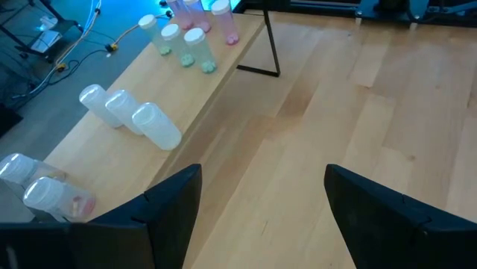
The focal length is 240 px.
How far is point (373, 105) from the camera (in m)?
0.430
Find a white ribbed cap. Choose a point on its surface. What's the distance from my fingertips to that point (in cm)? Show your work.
Where the fingertips would meet: pixel (263, 179), depth: about 11.0 cm
White ribbed cap: pixel (17, 164), depth: about 28.5 cm
Ahead = object depth - fingertip depth = 28.5 - 11.0 = 17.5 cm
Right of the fingertips: about -27.6 cm
Down from the fingertips: about 1.4 cm
Total distance = sqrt(ahead^2 + right^2 + down^2) = sqrt(17.5^2 + (-27.6)^2 + 1.4^2) = 32.7 cm
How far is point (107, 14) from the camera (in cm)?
287.8
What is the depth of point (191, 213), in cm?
9.3
